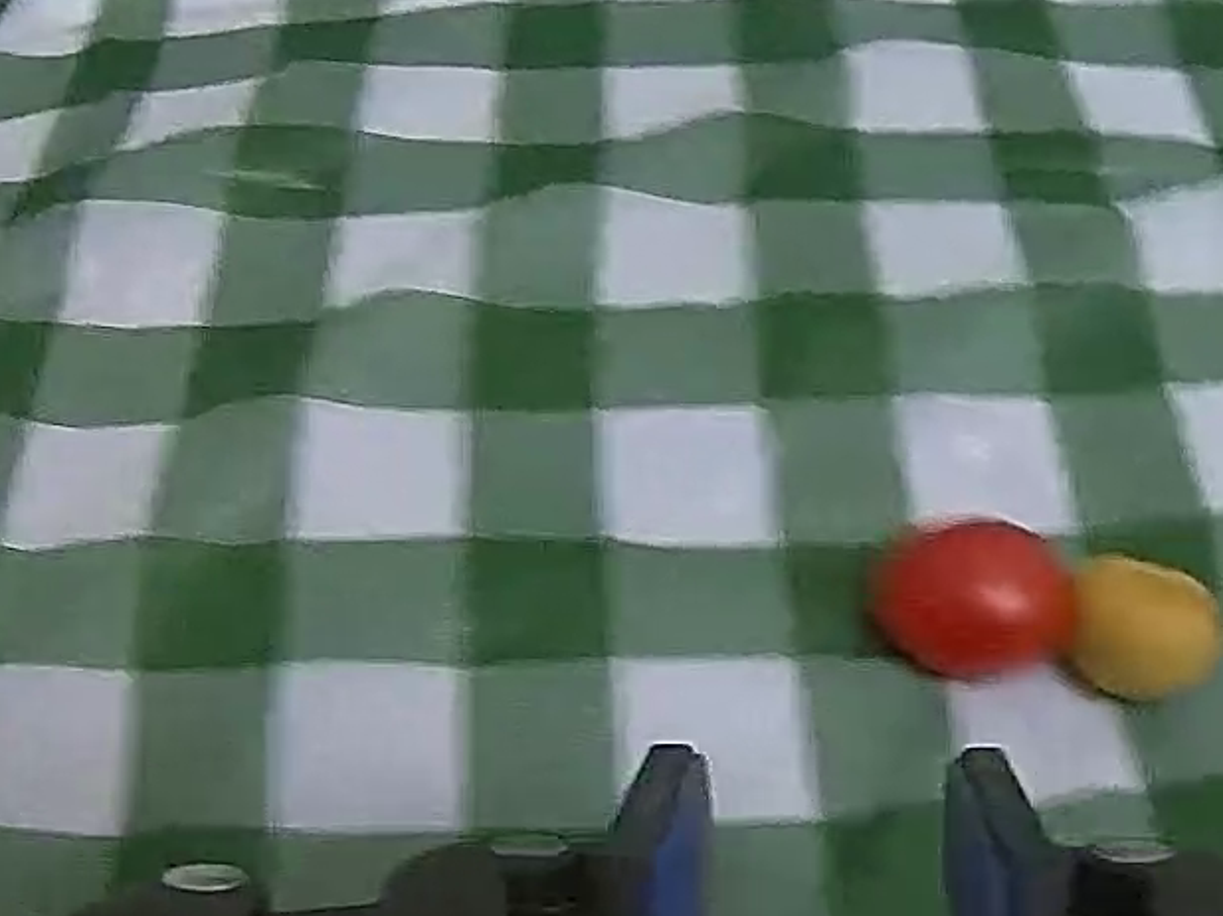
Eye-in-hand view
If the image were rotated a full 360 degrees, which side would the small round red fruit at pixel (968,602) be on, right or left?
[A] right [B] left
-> A
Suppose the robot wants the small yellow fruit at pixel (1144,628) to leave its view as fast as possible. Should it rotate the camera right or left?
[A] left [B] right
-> A
